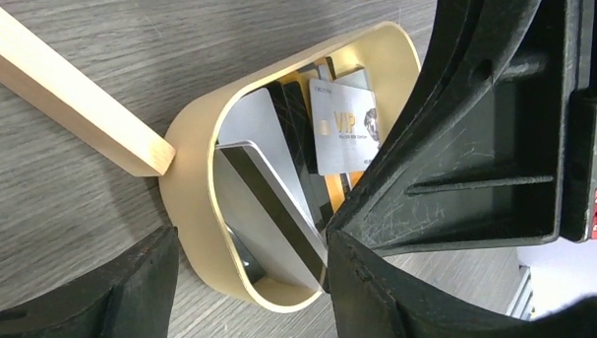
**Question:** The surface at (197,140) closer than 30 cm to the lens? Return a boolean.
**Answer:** True

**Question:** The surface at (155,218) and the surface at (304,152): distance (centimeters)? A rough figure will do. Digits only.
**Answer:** 9

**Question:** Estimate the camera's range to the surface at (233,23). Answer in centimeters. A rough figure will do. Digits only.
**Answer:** 22

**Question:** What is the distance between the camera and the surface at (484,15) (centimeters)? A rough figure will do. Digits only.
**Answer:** 15

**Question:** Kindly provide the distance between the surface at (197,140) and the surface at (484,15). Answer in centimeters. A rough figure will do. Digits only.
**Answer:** 11

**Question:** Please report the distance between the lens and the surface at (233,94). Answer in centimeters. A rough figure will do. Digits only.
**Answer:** 16

